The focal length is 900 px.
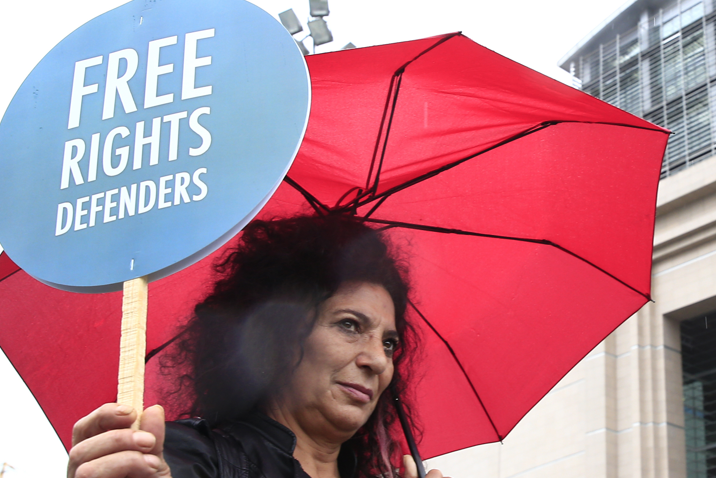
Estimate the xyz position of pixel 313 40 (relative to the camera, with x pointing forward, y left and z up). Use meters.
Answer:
(12.55, 0.62, 2.76)

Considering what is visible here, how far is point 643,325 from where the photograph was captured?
49.1 feet

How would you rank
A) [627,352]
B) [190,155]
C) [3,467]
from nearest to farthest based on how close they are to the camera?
[190,155] < [3,467] < [627,352]

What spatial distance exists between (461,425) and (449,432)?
54mm

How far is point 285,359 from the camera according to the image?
2.64 meters

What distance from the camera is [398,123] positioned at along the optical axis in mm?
3040

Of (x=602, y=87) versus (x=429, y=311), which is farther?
(x=602, y=87)

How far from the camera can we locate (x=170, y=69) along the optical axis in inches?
83.7

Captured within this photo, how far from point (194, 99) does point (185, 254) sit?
395 mm

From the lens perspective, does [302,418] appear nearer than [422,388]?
Yes

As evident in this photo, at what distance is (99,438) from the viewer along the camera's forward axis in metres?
1.67

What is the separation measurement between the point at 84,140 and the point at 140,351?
1.97 ft

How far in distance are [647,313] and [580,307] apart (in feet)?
40.3

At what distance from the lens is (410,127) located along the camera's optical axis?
306 centimetres

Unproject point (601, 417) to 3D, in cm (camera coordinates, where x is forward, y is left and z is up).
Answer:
(1437, -388, -284)

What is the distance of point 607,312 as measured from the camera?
350 centimetres

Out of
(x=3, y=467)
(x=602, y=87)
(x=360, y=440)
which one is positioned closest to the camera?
(x=360, y=440)

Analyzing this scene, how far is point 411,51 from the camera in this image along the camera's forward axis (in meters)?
2.79

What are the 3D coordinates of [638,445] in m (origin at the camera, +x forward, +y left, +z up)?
(13.81, -4.29, -3.15)

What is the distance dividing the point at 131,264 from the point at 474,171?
5.48 feet

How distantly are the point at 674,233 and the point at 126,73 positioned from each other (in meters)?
14.2

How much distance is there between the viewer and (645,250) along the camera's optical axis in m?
3.47

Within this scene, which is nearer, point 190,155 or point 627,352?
point 190,155
